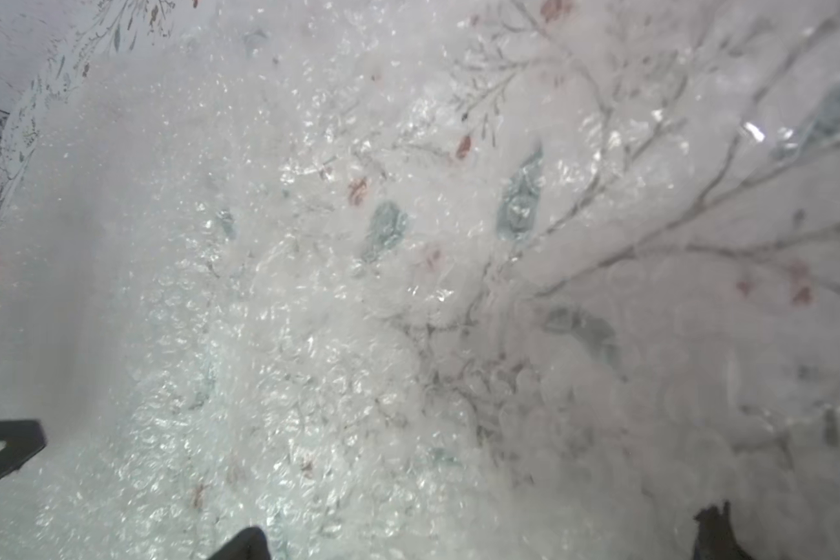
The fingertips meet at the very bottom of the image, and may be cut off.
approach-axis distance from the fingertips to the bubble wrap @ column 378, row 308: 3 inches
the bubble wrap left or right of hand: left
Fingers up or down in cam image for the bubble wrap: up
